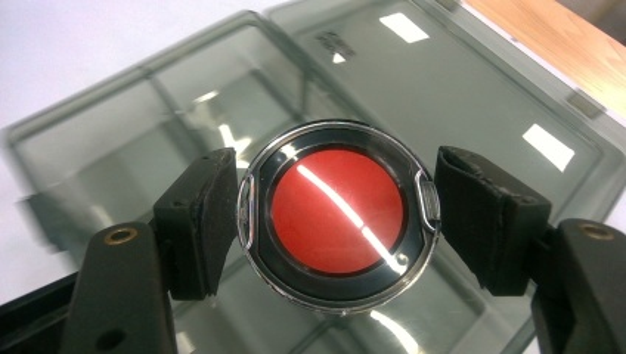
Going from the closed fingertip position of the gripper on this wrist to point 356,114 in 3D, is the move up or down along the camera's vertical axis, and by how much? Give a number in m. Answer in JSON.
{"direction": "up", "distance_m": 0.045}

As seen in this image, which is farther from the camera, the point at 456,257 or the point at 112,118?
the point at 112,118

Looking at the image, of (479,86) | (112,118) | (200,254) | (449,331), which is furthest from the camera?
(479,86)

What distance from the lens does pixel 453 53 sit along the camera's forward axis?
22.2 cm

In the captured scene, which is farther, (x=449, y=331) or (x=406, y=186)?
(x=449, y=331)

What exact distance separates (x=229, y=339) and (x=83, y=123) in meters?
0.148

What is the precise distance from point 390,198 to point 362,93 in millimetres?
132

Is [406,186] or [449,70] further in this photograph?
[449,70]

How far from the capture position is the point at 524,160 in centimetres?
19.1

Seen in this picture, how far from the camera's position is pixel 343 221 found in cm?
8.4

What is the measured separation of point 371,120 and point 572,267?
0.488 ft

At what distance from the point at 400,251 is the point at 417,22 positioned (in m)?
0.205

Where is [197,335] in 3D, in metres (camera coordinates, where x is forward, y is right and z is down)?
(0.144, -0.052, 0.072)

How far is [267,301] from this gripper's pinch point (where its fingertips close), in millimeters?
72

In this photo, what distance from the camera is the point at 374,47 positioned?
0.221 m

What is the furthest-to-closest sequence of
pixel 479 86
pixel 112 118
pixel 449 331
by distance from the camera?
pixel 479 86
pixel 112 118
pixel 449 331

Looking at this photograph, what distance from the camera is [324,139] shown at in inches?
3.60

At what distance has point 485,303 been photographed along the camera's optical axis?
157 mm

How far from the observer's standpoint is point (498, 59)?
0.221m

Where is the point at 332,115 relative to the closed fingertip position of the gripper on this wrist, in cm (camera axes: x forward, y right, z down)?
(8.4, 0.4, -4.4)

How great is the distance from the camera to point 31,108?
18.7cm

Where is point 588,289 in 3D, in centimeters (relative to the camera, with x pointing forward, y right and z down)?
(5.2, 4.5, 1.8)

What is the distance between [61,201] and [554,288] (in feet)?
0.676

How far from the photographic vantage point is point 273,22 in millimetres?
227

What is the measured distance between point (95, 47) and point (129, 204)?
11.7 cm

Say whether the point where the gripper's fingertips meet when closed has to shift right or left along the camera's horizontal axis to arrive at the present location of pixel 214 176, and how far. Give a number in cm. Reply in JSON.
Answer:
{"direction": "left", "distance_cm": 3.4}

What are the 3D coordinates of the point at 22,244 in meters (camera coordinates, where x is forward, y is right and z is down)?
(0.156, -0.141, 0.033)
